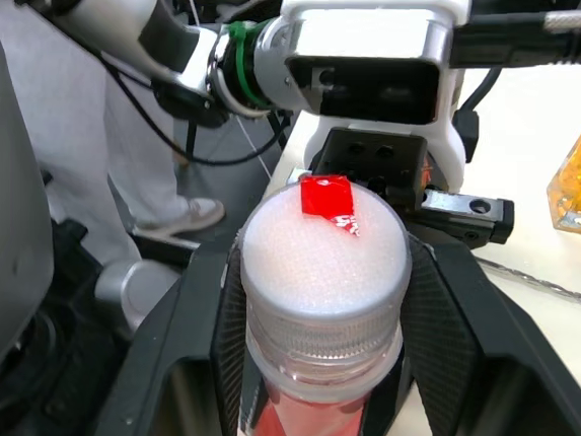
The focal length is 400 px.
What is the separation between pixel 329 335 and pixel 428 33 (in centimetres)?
7.4

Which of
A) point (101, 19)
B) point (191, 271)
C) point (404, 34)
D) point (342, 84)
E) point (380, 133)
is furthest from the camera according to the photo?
point (101, 19)

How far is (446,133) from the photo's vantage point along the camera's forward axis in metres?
0.159

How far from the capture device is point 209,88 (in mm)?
282

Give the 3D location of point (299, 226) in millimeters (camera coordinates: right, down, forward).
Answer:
(2, 2, 88)

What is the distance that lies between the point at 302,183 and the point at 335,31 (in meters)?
0.042

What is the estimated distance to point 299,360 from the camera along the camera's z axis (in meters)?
0.090

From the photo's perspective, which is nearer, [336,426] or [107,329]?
[336,426]

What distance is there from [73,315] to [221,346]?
0.406m

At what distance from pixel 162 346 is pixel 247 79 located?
231 mm

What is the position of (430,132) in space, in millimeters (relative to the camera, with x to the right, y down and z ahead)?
(53, -32, 151)

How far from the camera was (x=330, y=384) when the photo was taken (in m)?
0.094

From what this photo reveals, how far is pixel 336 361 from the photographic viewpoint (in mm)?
89

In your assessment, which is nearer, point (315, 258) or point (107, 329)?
point (315, 258)

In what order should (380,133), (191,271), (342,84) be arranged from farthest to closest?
(380,133)
(342,84)
(191,271)

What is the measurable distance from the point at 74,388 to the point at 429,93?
426mm

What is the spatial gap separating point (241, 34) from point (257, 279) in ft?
0.726

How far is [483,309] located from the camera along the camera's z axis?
0.214 feet

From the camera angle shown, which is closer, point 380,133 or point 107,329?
point 380,133

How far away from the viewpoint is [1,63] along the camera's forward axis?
0.225m

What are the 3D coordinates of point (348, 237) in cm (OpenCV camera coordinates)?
(1.2, 0.4, 8.6)

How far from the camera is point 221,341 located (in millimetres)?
63

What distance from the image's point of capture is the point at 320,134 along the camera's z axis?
16.2cm
